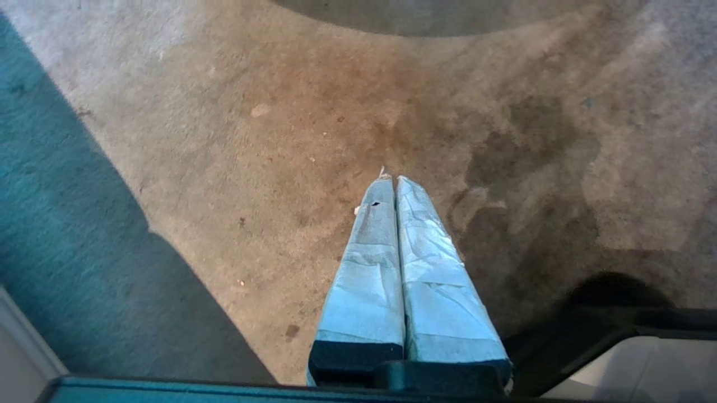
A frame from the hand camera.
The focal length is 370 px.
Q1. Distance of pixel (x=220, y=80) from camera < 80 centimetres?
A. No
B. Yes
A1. B.

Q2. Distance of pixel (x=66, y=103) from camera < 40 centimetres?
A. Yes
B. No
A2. B.

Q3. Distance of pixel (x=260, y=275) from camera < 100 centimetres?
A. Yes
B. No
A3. A.

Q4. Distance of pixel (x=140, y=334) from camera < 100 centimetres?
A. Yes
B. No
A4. A.

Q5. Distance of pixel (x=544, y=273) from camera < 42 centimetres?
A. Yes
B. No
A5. B.

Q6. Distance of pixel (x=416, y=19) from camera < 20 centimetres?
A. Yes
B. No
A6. B.

